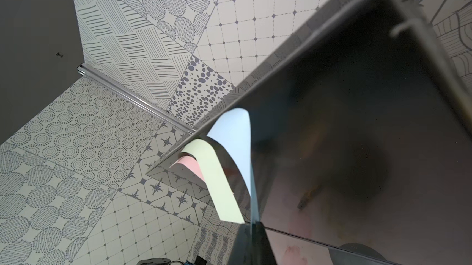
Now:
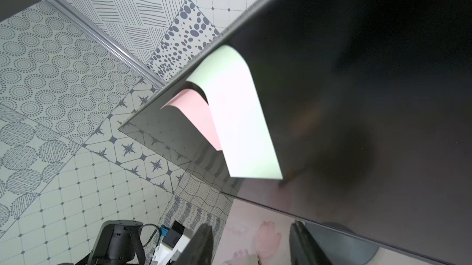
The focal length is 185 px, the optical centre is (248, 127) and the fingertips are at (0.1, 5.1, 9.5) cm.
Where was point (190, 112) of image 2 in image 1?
[193, 169]
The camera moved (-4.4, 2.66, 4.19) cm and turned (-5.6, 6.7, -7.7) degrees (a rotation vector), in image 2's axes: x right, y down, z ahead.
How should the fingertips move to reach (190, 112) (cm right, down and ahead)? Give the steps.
Same point in image 1: (193, 169)
Lens distortion: small, but non-square pixels can throw off triangulation
Depth by eye ≈ 17.2 cm
Right of the camera ≈ -5.5 cm
Down from the camera ≈ -1.2 cm
From the fingertips = (right, down, depth) − fingertips = (-5.5, -1.2, 17.2) − (0.1, 5.1, 9.5) = (-5.6, -6.3, 7.7) cm
If I closed now, would that point be between the fingertips? no
